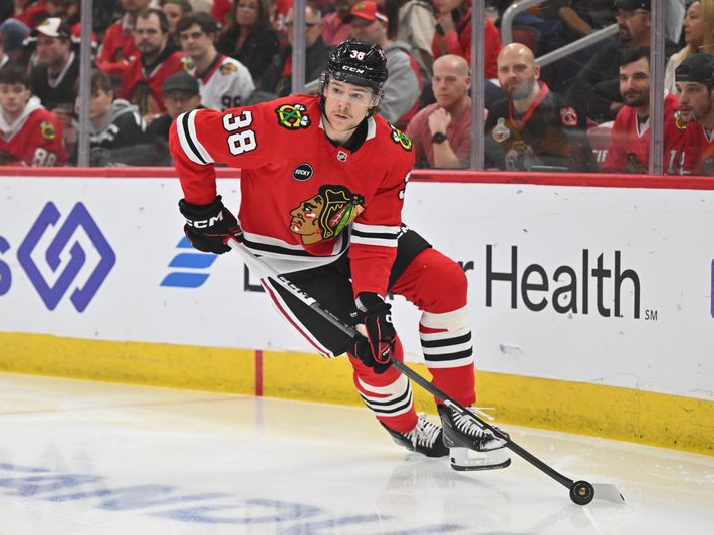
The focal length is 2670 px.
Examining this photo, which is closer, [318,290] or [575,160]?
[318,290]

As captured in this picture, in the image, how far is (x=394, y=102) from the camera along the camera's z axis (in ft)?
31.6

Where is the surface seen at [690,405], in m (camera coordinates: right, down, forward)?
(0.98, 0.41, 7.85)

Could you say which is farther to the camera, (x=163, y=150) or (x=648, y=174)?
(x=163, y=150)

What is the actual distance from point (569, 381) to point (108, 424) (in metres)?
1.50

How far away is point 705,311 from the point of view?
772 centimetres

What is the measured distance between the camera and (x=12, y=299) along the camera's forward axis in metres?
10.9

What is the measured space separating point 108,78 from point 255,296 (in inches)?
56.8

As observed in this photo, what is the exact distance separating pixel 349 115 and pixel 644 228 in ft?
5.38

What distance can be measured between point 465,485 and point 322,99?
42.5 inches

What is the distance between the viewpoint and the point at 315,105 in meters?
6.97

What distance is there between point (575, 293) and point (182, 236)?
2.20 metres

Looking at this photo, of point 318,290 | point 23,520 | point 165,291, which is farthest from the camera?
point 165,291

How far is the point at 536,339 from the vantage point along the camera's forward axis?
28.1 ft

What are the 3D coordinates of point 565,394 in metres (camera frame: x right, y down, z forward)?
(0.66, 0.41, 8.49)

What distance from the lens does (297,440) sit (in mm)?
8235

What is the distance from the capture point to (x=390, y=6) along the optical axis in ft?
31.4

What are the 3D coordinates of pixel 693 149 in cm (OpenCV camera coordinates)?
(103, -36, 820)

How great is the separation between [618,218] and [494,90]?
3.66 feet

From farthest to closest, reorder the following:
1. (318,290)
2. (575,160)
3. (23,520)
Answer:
1. (575,160)
2. (318,290)
3. (23,520)

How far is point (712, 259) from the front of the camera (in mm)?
7688

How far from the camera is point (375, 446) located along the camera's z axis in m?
8.09

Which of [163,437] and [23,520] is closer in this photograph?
[23,520]
